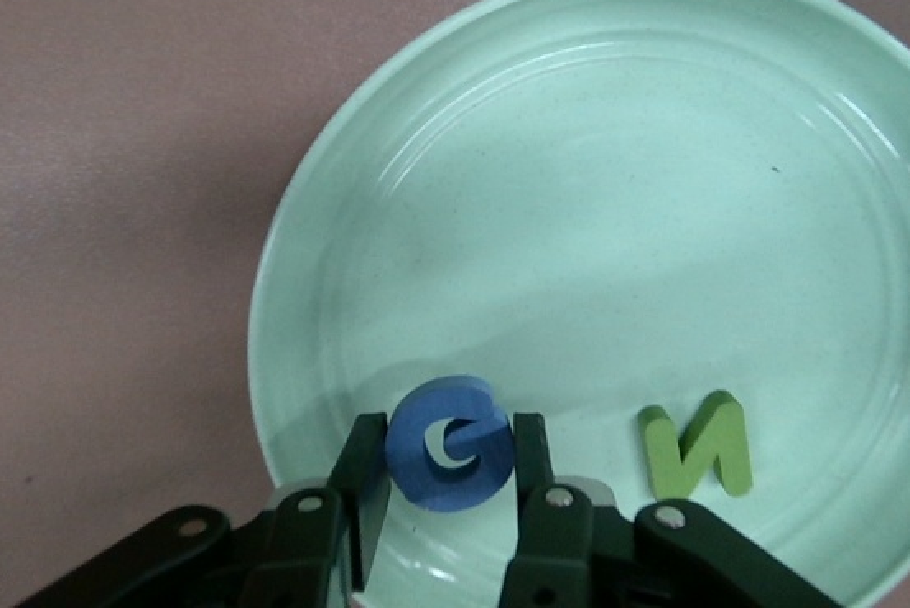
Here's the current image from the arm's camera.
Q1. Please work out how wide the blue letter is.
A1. 30 millimeters

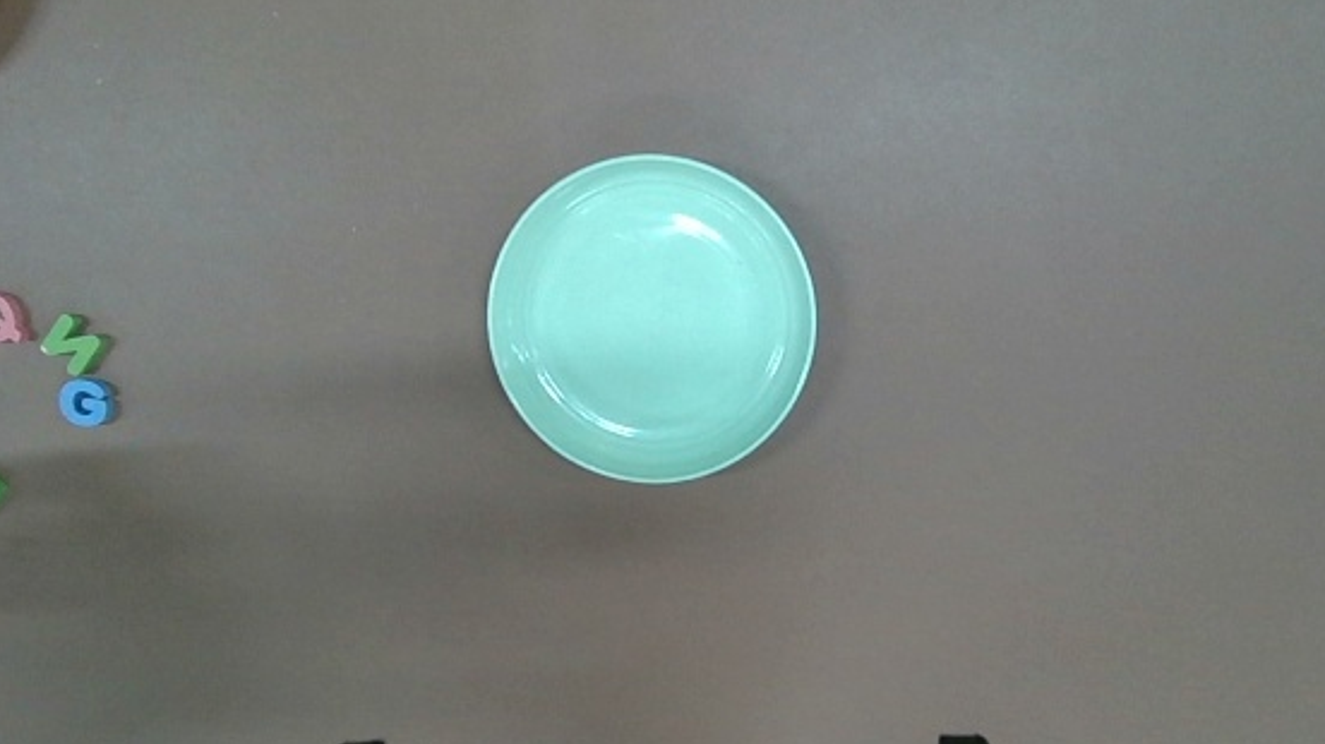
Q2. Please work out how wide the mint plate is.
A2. 198 millimeters

